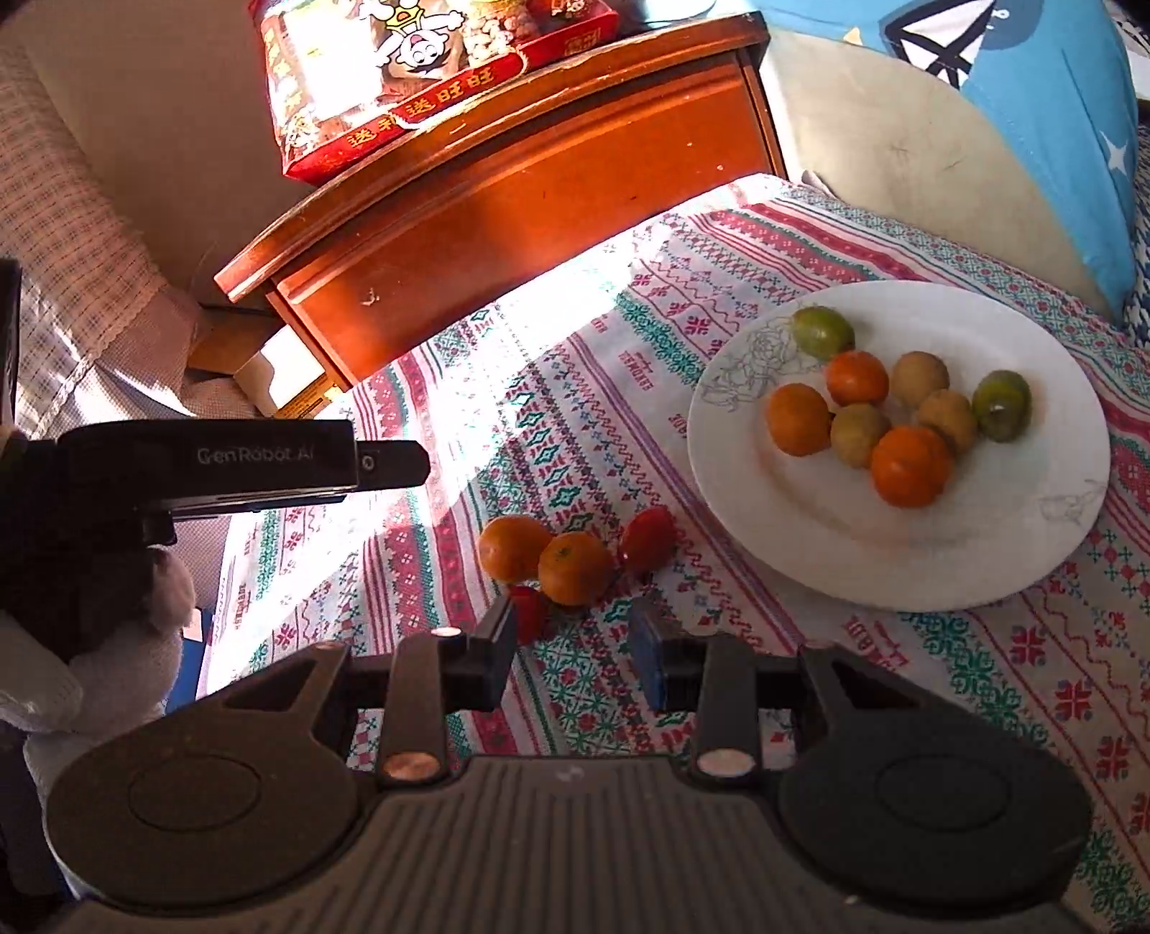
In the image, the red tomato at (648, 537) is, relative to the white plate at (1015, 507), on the left.
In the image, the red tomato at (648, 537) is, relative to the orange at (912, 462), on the left.
